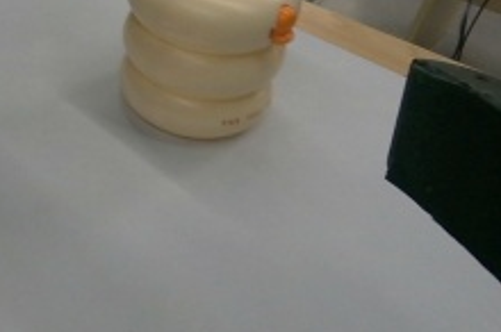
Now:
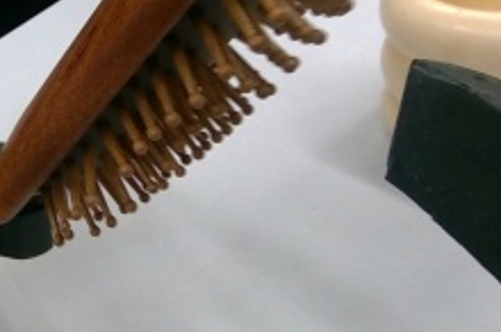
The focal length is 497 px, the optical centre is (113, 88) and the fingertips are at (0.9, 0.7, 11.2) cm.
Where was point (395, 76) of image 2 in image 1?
[133, 44]
